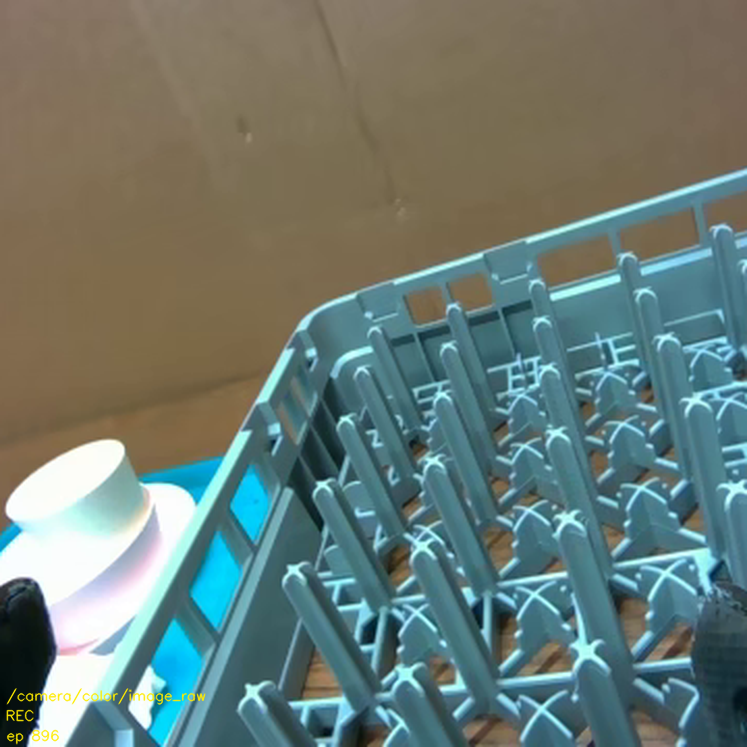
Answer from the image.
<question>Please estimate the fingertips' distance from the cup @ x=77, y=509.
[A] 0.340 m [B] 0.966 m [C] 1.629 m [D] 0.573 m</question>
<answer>A</answer>
